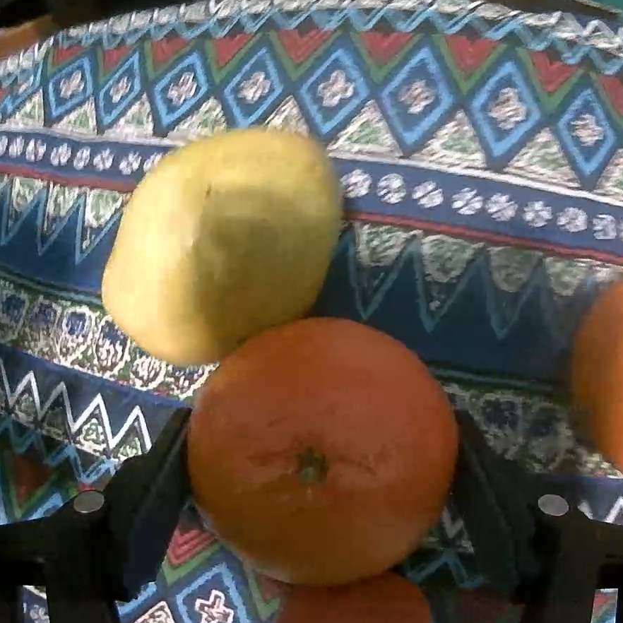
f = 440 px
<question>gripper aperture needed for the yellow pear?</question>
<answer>60 millimeters</answer>
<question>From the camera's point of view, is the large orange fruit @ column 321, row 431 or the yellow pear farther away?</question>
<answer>the yellow pear</answer>
